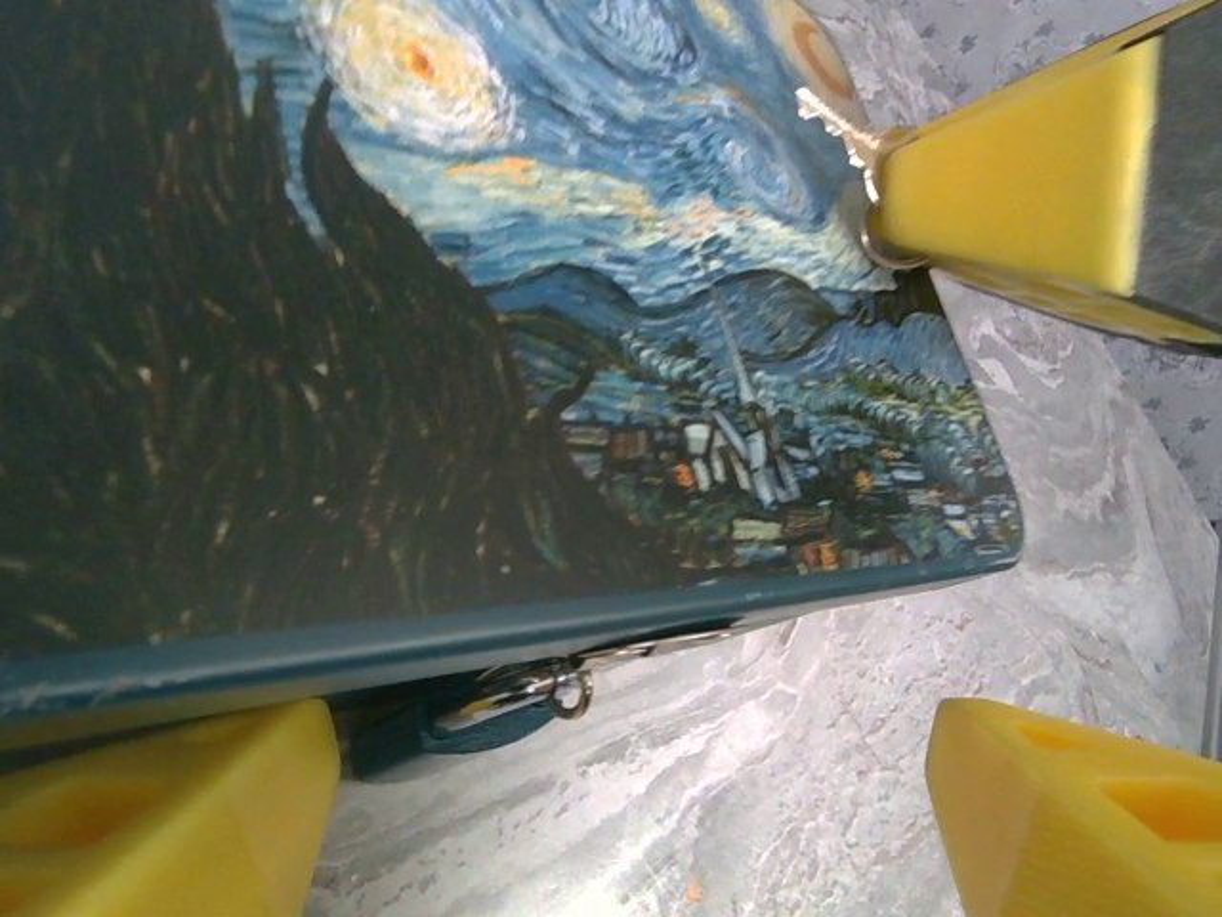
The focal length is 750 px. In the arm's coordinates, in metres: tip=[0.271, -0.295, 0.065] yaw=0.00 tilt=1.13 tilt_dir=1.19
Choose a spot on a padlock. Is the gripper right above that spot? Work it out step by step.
Padlock: at (459, 717)
Going straight down, the gripper lands at: (448, 788)
Gap right in the image ≈ -0.015 m
Gap up in the image ≈ 0.004 m
Image right, in the arm's axes = (cos(yaw), sin(yaw)) = (cos(0.00), sin(0.00)) = (1.000, 0.000)
Image up, in the arm's axes = (-sin(yaw), cos(yaw)) = (0.000, 1.000)
Move = gap right × image right + gap up × image up = -0.015 × (1.000, 0.000) + 0.004 × (0.000, 1.000) = (-0.015, 0.004) m
Target = tip + move = (0.271, -0.295) + (-0.015, 0.004) = (0.256, -0.291) m
Length of the move = √((-0.015)² + 0.004²) = 0.016 m
Lined up (within 0.02 m)? 0.016 < 0.02, so yes
